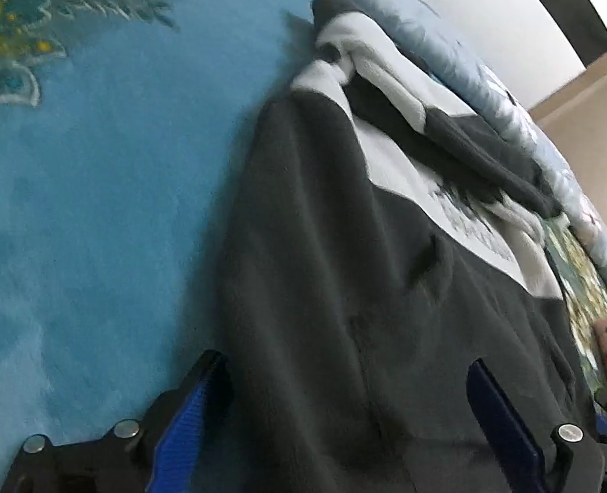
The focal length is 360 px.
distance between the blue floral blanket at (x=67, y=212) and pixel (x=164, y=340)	57 mm
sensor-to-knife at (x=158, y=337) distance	can't see any knife
